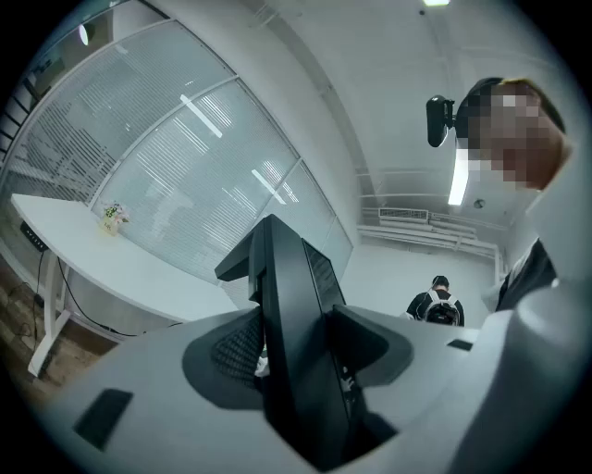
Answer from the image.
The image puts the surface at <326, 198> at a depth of one hundred ninety centimetres.
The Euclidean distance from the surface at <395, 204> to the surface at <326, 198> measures one hundred seventy centimetres.
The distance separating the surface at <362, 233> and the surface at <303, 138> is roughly two hundred seventeen centimetres.
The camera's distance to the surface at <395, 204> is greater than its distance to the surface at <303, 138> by one hundred three centimetres.
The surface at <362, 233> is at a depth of two hundred seventy-eight centimetres.
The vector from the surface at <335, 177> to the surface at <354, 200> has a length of eighty-two centimetres.
